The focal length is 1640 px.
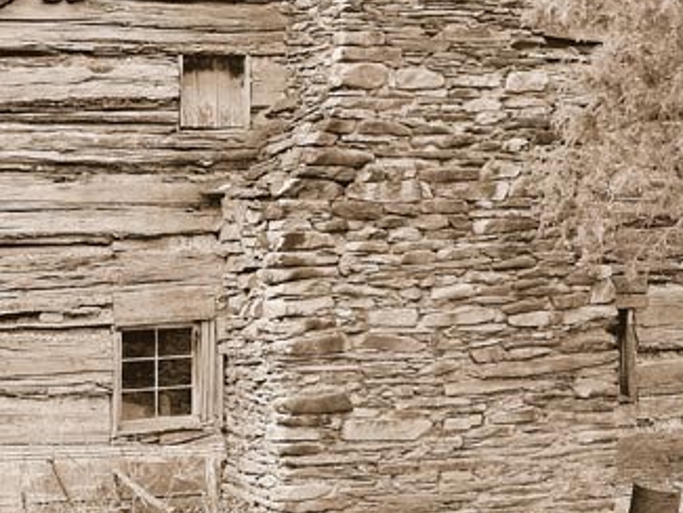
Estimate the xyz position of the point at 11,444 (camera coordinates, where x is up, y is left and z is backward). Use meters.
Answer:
(-1.64, 2.84, -14.78)

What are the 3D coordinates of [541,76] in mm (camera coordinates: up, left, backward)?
(1603, -1772, -14558)

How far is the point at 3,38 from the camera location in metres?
14.7

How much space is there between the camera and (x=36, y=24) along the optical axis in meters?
14.9

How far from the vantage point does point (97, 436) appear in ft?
49.2

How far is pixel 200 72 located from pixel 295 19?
100 cm

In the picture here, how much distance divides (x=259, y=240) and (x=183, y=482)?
92.7 inches

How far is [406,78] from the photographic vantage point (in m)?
14.2

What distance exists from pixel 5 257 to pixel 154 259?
1.28m

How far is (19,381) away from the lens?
14786mm

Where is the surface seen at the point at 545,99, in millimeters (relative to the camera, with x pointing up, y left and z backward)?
(1400, -1812, -14579)

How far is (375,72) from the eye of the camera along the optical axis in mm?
14096

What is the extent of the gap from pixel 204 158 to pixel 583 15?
3.94 metres

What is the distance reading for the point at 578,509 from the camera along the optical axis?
1461cm

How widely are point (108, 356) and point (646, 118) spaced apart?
17.4 ft

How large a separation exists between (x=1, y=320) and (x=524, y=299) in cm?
454

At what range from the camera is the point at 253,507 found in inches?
569

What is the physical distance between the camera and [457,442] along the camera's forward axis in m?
14.3
